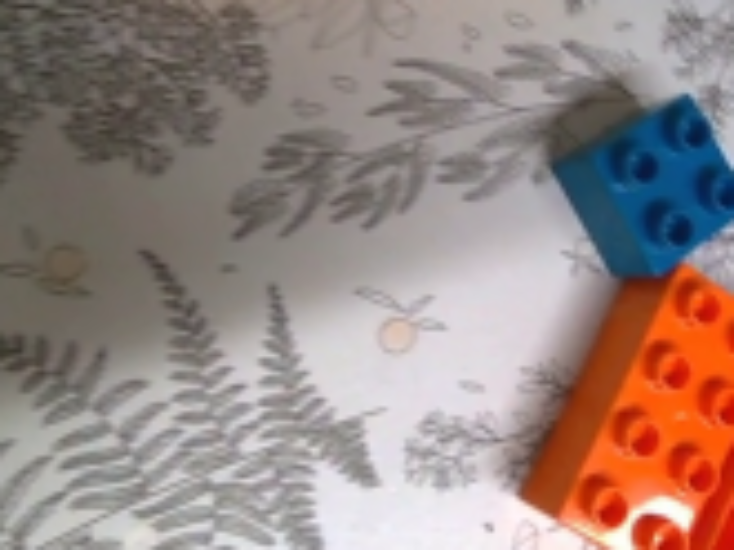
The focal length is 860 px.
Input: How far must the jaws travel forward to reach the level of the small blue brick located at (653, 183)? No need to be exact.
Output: 99 millimeters
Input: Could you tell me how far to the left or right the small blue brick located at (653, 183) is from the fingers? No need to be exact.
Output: 61 millimeters to the right
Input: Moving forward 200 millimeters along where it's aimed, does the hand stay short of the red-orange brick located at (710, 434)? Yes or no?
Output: no
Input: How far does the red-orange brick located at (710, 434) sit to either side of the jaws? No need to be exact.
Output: 74 millimeters to the right
